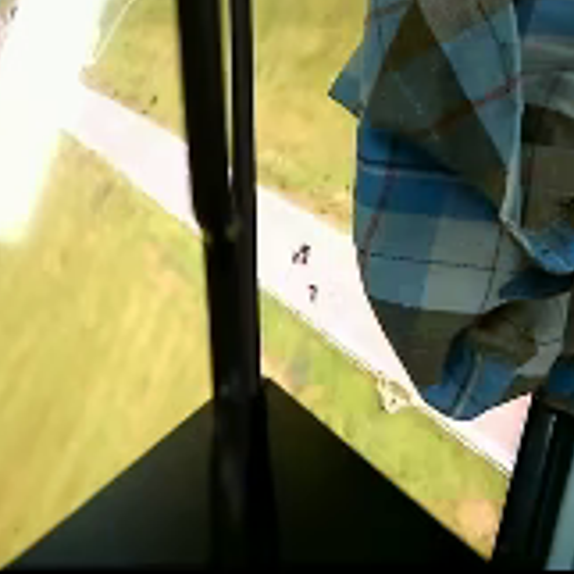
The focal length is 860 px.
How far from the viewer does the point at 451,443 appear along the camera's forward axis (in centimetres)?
51.8

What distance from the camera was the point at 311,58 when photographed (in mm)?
533

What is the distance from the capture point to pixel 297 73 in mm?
532

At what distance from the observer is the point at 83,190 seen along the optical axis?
1.693ft

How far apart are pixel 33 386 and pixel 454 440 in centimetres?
25.3

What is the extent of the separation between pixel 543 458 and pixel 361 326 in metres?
0.130

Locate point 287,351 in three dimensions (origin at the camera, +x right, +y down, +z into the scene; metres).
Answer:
(0.000, 0.039, 0.519)

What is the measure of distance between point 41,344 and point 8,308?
0.096ft

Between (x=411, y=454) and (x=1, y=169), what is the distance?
0.302m

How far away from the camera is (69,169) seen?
51.7 cm

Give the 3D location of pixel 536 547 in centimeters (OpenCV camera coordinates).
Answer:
(14.4, 15.0, 50.5)

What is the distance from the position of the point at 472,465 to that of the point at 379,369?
3.09 inches

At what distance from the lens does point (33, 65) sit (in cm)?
52.2

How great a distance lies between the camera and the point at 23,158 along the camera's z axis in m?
0.516

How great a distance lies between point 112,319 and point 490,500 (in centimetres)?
24.9

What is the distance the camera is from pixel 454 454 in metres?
0.517

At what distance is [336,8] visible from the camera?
536mm

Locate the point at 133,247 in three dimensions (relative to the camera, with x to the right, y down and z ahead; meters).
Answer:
(-0.093, -0.024, 0.513)
